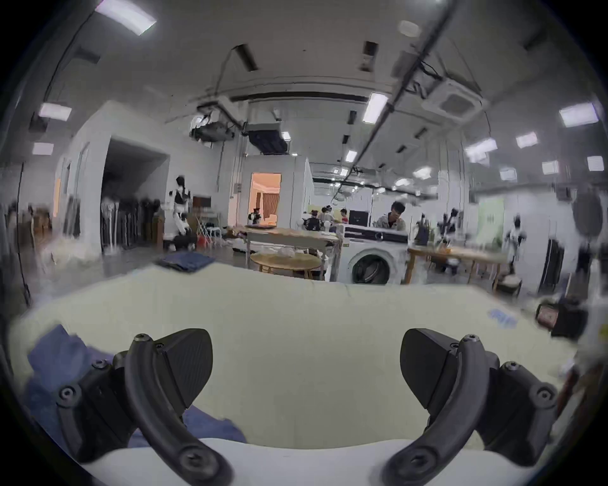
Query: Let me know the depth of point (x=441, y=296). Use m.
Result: 0.767 meters
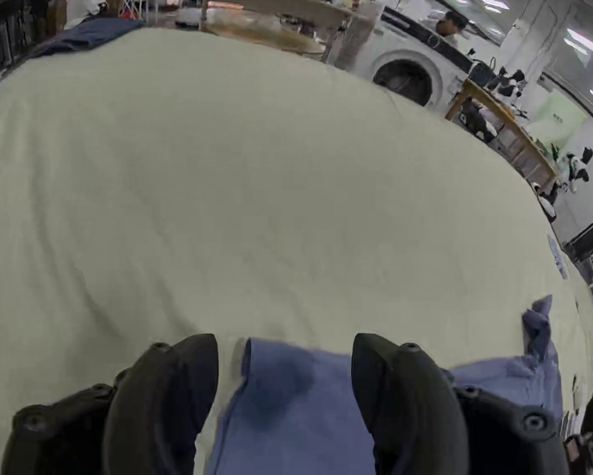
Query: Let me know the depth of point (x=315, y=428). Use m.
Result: 0.123 meters
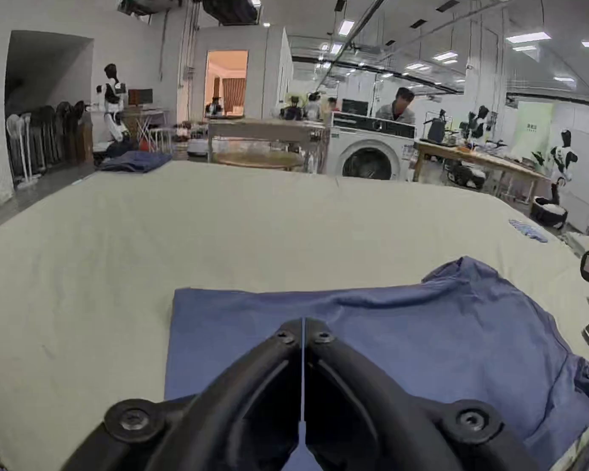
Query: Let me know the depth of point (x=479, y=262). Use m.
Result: 0.416 meters
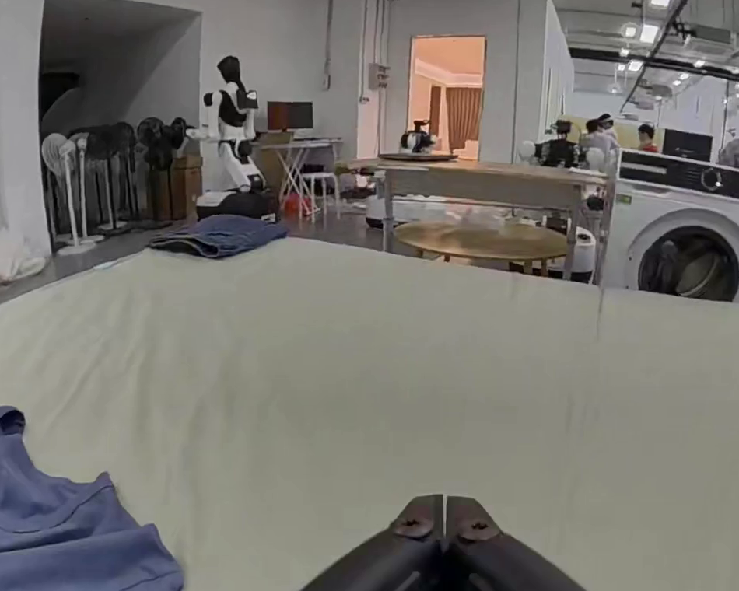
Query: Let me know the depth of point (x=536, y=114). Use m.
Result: 5.473 meters
